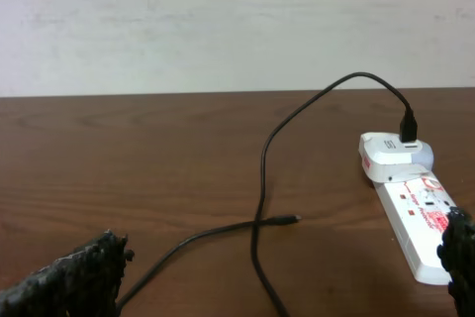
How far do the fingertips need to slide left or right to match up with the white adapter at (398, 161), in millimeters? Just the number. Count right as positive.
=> +126
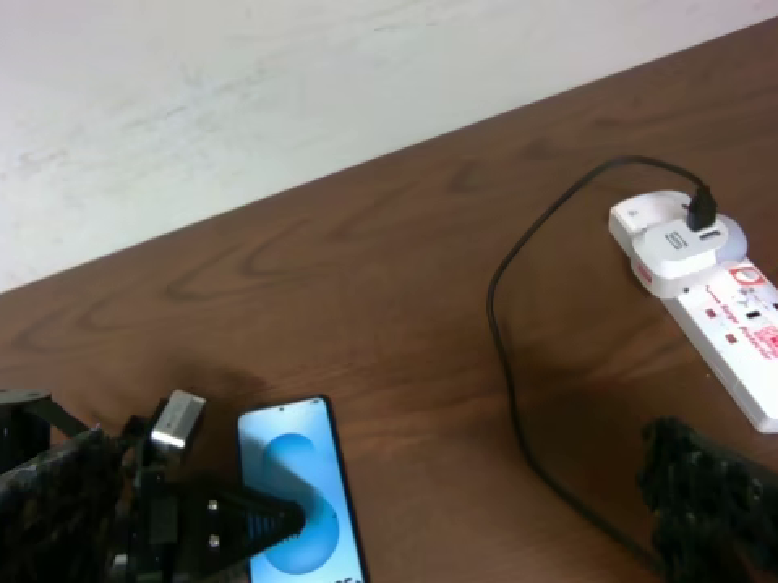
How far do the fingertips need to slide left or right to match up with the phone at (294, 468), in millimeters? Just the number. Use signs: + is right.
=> -59
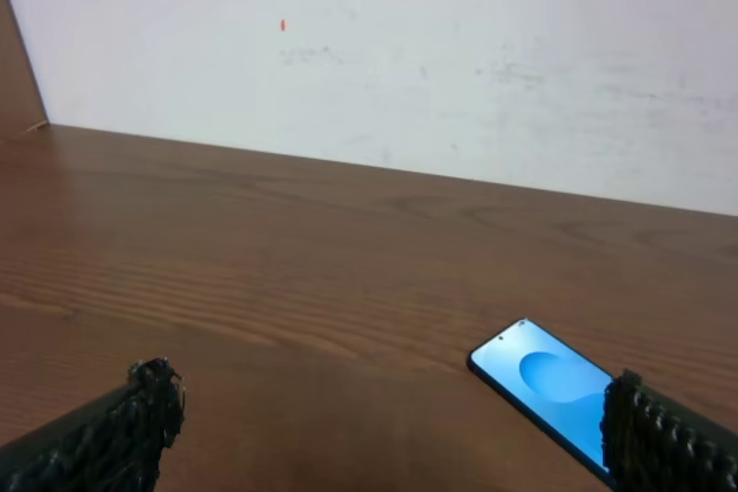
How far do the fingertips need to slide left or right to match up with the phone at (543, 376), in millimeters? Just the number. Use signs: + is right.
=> +110
